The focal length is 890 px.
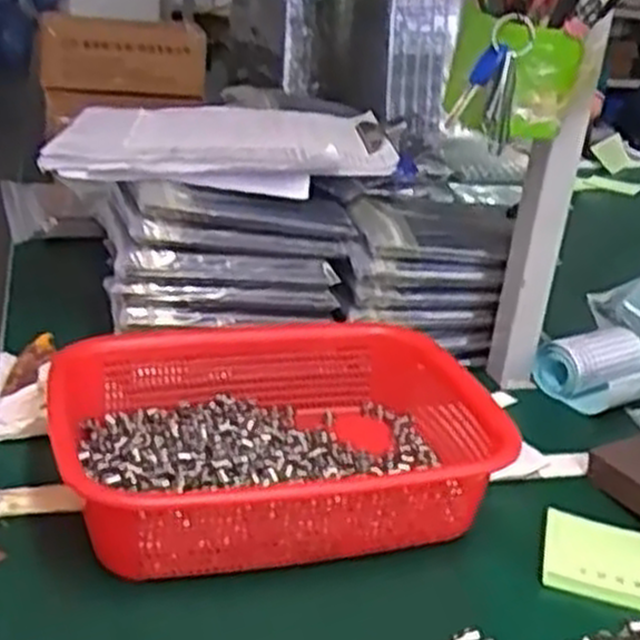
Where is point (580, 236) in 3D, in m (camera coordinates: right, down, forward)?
(0.528, -0.170, 1.817)

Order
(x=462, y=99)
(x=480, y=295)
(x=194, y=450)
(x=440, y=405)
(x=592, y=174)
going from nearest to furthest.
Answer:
(x=194, y=450), (x=462, y=99), (x=440, y=405), (x=480, y=295), (x=592, y=174)

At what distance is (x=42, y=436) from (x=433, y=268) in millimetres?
361

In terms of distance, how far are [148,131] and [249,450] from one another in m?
0.399

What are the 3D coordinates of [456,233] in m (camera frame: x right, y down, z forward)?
(0.124, -0.079, 0.812)

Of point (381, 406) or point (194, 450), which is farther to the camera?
point (381, 406)

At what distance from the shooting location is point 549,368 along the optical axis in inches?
32.58

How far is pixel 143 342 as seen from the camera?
0.657 meters

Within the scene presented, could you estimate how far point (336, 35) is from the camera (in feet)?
7.172

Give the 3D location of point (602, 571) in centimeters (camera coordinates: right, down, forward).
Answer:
(17.7, 15.8, 56.3)

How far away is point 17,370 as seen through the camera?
69.1cm

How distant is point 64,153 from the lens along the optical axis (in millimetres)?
770

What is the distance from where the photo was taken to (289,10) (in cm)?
215.1

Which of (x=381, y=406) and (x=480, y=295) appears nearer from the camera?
(x=381, y=406)

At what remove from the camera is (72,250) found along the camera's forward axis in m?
1.089

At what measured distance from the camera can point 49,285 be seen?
104.1 cm

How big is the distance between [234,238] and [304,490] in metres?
0.305

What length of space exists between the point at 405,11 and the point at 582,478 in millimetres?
1422

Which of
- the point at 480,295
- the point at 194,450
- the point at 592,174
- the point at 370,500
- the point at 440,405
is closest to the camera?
the point at 370,500

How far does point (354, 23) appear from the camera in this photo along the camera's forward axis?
7.025ft

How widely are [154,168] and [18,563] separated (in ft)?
1.167

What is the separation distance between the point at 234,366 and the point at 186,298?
0.097 meters

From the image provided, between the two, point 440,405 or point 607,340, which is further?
point 607,340
